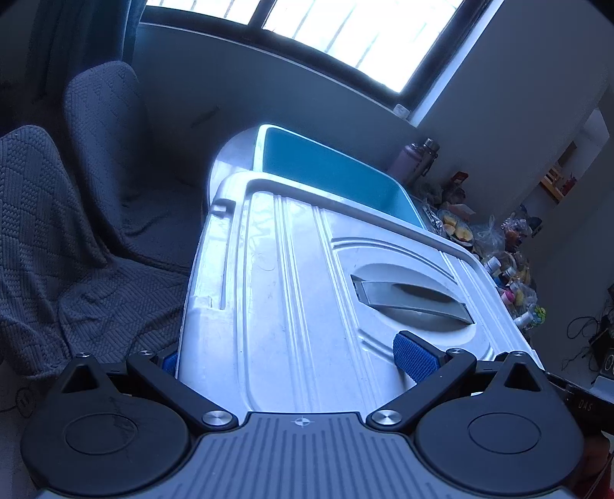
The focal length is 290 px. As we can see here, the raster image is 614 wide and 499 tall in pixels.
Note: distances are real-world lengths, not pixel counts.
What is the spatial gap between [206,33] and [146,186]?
0.605m

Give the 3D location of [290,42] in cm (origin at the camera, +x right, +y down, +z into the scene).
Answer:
(-5.1, -83.7, 84.5)

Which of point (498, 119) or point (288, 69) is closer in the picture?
point (288, 69)

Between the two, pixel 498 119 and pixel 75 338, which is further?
pixel 498 119

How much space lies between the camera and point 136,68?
72.1 cm

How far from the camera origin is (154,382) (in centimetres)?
7.3

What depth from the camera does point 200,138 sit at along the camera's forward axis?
98.9cm

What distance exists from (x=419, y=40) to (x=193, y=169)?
108.4 centimetres

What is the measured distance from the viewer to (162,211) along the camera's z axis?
860 millimetres

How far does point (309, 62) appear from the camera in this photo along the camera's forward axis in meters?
0.919

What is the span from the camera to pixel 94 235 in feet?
2.002

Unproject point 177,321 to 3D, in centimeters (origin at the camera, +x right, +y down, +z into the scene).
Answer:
(-31.4, 13.6, 65.9)

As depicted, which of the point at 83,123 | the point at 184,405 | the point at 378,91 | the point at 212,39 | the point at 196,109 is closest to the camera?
the point at 184,405

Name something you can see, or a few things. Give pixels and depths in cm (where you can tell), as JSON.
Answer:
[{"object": "large white plastic lid", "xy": [299, 292]}, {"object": "teal bin", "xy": [330, 173], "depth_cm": 54.6}, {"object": "recessed handle", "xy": [411, 296]}]

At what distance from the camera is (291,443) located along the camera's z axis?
0.053 m

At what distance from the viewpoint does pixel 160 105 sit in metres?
0.852

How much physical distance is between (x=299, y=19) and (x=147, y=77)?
60.2cm

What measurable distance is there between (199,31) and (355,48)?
1.998ft
